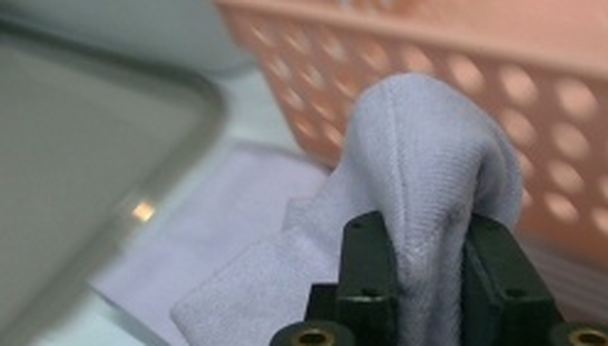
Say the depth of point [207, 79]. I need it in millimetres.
294 millimetres
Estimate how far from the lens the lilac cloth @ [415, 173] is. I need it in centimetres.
8.3 centimetres
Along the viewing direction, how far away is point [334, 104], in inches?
7.6 inches
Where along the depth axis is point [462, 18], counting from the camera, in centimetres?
27.2 centimetres
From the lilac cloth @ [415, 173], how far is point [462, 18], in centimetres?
21.4 centimetres
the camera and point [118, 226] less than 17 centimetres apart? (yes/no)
no
